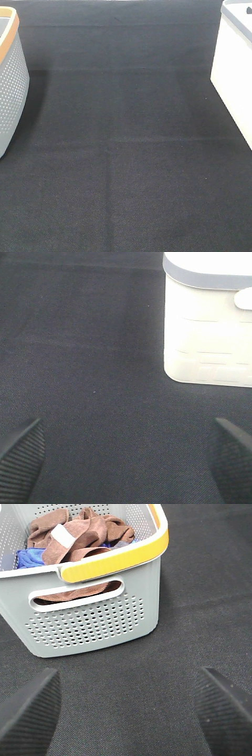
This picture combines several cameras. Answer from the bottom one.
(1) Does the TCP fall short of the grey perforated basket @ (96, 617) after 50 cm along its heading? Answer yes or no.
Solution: No.
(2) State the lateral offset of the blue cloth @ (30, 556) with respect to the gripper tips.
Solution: Left 17.8 cm.
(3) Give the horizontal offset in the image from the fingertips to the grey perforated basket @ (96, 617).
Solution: Left 4.1 cm.
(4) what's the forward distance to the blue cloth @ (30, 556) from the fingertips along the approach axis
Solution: Approx. 40.7 cm.
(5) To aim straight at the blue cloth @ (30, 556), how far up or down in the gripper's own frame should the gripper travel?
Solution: Up 0.7 cm.
